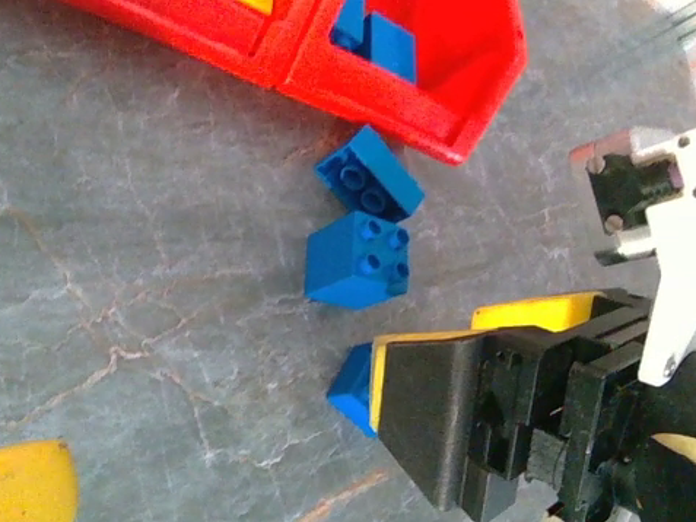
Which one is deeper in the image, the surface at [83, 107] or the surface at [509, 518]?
Farther: the surface at [509, 518]
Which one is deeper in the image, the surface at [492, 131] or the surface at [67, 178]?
Farther: the surface at [492, 131]
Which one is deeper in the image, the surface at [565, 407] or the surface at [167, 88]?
Farther: the surface at [167, 88]
